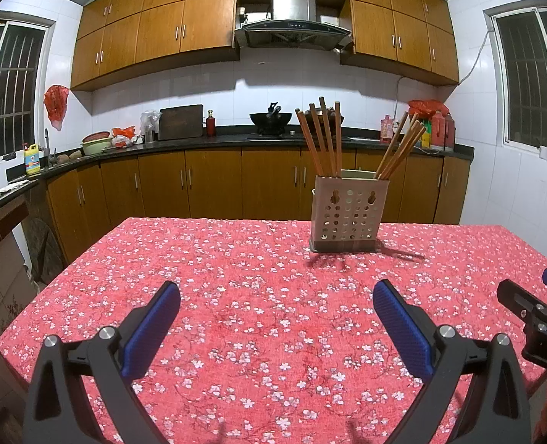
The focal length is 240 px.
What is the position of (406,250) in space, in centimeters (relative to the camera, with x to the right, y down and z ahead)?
(27.6, 5.9, 42.9)

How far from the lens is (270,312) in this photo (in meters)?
0.28

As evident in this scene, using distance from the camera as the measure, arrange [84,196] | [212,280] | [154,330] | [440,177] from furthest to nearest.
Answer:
[440,177] > [84,196] > [212,280] > [154,330]

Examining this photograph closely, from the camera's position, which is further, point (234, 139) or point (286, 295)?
point (234, 139)

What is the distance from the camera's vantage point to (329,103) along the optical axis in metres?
1.83

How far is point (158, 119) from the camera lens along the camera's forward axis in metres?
1.76

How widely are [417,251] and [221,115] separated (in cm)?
188.7

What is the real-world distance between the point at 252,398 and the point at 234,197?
56.51 inches

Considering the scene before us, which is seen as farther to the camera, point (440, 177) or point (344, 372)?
point (440, 177)

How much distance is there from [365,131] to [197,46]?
5.246ft

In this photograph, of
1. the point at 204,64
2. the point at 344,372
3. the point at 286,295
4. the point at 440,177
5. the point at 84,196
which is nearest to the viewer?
the point at 344,372

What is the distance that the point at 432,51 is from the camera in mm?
1270

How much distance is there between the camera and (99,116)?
1754 millimetres

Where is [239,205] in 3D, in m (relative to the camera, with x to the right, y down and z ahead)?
(-0.227, -0.112, 1.572)

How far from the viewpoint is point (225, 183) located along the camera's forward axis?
1510 mm

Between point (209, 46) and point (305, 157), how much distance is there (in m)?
1.10

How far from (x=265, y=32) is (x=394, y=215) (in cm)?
168.8

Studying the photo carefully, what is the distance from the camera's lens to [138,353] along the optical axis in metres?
0.06

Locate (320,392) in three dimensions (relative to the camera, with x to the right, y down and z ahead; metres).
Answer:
(0.043, 0.163, 0.177)

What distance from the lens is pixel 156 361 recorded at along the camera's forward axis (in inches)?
7.78

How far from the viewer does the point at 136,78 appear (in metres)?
1.65

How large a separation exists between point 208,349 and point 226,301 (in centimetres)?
8.4
